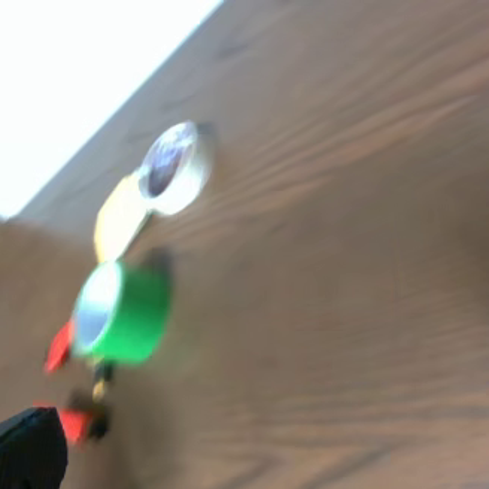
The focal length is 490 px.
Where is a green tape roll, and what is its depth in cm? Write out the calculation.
Position in the image: (121, 310)
Opposite edges: (110, 359), (130, 267)
Apparent size = √((130 − 110)² + (359 − 267)²) = 94 px
Physical size ≈ 8.2 cm
Depth = focal length × physical size / apparent size = 490 × 8.2 / 94 = 42.7 cm
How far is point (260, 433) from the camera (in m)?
0.311
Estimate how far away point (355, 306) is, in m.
0.288
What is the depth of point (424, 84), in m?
0.304
